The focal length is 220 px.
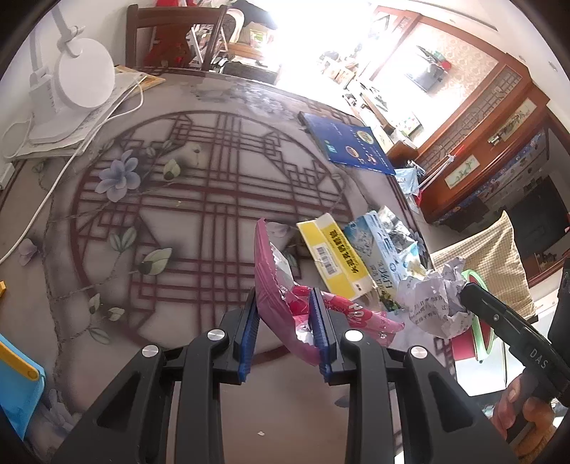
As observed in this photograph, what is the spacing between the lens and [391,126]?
2240 millimetres

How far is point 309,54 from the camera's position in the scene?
11.630 feet

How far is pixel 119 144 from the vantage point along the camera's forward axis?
0.799 ft

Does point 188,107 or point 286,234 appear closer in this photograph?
point 286,234

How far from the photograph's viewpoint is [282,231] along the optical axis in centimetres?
28.9

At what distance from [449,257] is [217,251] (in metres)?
0.84

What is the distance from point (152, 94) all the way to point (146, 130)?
0.15 m

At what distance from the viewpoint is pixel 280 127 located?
1.369 ft

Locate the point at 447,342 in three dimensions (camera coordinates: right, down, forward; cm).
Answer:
(33.9, 21.1, 32.6)

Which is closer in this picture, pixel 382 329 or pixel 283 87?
pixel 382 329

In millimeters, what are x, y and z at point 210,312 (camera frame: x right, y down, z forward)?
(-76, 72, 205)

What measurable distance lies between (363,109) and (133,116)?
10.558 ft

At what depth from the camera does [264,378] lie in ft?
0.63

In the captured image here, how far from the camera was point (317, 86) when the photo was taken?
287.2cm

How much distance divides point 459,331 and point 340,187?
12.64 inches

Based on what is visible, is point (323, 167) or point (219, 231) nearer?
point (219, 231)

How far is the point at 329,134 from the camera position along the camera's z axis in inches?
18.55

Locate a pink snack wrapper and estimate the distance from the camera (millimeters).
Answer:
(274, 278), 93 millimeters
